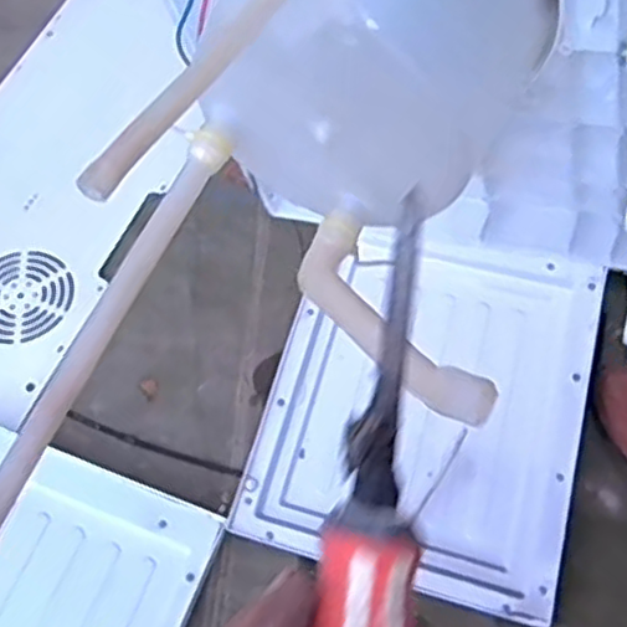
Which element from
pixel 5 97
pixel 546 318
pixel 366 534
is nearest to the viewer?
pixel 366 534

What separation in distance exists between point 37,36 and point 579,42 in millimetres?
920

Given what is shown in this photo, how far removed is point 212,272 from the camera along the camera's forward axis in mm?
920

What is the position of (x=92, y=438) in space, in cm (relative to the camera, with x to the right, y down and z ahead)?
(-22.4, 12.6, 82.3)

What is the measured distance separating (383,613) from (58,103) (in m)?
0.940

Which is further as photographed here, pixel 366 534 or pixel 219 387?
pixel 219 387

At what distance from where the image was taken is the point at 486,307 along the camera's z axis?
0.829 meters

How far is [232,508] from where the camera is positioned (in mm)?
777

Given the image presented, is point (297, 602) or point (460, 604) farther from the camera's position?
point (460, 604)

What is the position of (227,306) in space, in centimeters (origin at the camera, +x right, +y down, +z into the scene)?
(-9.7, -0.9, 91.0)

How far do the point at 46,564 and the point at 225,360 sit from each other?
259mm

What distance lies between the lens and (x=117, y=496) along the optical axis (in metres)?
0.779

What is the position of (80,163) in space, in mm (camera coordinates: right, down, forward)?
(-285, -184, 967)

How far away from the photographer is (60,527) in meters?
0.773

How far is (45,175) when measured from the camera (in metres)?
0.960

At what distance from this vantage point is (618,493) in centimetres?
77.5

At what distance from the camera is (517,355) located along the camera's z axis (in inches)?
31.63

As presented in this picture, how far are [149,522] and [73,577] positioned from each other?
0.273 feet

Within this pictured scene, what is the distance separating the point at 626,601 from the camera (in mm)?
744

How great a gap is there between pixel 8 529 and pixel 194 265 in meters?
0.332

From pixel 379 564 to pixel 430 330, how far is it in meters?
0.655

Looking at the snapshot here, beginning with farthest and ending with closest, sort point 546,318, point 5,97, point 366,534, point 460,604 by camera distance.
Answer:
point 5,97, point 546,318, point 460,604, point 366,534
